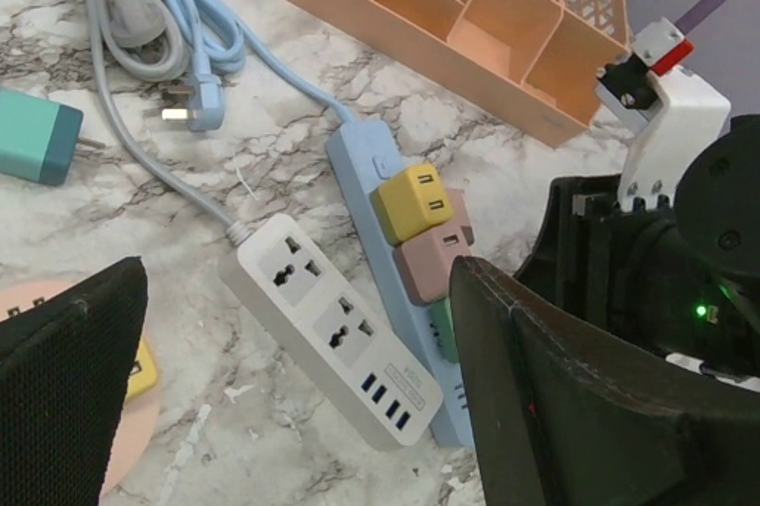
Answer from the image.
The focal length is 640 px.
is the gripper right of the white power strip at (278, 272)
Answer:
yes
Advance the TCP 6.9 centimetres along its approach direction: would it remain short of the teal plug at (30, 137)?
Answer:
yes
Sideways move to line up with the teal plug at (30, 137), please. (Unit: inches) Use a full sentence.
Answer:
To be in line with the teal plug at (30, 137), the fingertips should slide 6 inches to the left.
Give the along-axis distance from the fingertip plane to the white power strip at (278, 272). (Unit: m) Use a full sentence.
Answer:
The axial distance from the jaws to the white power strip at (278, 272) is 0.12 metres.
